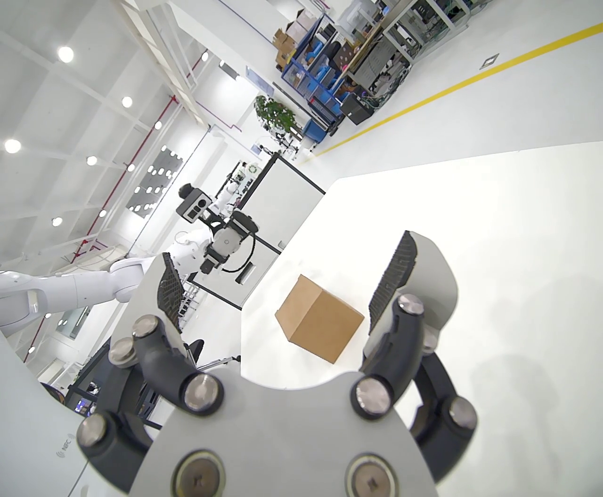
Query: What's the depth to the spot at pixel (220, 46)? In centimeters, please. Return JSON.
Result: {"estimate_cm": 317.4}
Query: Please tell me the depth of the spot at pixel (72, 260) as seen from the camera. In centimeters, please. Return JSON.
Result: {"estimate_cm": 491.1}
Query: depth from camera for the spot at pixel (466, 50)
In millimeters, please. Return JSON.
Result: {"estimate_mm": 2057}
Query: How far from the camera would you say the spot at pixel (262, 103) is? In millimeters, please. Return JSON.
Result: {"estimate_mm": 4024}
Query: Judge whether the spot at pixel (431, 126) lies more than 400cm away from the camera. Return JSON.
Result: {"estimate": false}
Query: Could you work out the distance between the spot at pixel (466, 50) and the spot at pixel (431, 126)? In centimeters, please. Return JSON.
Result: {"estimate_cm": 110.5}
